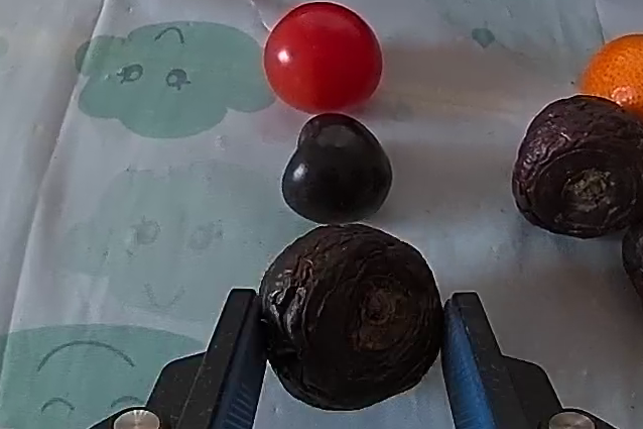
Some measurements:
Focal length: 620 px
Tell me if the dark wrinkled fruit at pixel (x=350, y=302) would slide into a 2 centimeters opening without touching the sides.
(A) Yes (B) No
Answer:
(B) No
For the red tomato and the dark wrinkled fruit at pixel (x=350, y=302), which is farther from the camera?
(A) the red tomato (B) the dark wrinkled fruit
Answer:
(A) the red tomato
